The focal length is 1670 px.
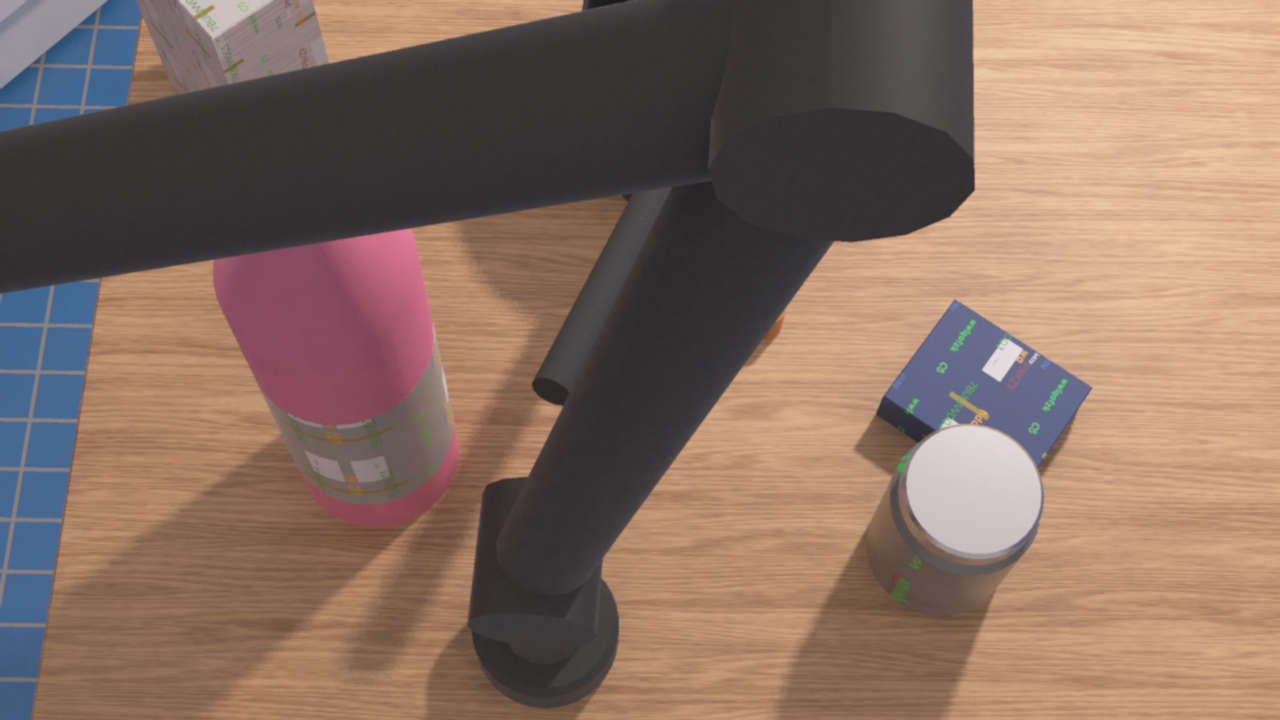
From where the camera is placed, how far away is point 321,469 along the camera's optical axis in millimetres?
839

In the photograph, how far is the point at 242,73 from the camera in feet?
2.902

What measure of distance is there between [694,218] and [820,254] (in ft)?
0.115

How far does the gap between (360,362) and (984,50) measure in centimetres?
51.2

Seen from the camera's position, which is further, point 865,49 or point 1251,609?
point 1251,609

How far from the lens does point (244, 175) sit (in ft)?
1.356

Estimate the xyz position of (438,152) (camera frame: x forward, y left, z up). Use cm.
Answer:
(39.4, 4.8, 4.9)

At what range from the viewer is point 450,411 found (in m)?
0.883

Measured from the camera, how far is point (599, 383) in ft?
1.757

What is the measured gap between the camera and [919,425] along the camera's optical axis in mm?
923

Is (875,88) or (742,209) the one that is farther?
(742,209)

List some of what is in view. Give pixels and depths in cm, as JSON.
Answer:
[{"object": "bottle", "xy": [348, 370], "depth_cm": 72.1}, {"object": "box", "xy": [982, 385], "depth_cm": 92.7}]

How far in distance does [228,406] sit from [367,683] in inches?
7.09

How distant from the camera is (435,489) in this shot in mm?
906

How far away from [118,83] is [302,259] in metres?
1.543

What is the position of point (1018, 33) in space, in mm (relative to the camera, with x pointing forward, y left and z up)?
(1055, -240, 207)

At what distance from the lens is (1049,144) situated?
3.357ft

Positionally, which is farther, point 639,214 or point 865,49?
point 639,214
